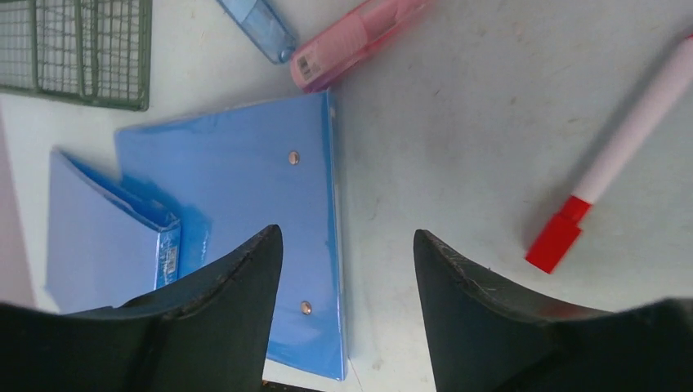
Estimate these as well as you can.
If this image is rotated 90 degrees counterclockwise, would the red marker cap @ <561, 232> end up below or above the gripper?
=> Above.
If I want a cropped picture showing the red marker cap @ <561, 232> without the blue folder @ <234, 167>, should I cut from the left or right side?
=> Left.
If the gripper's shell got scuffed by the blue folder, which side, left or right in the camera's view, would the scuff most likely be on?
=> Left.
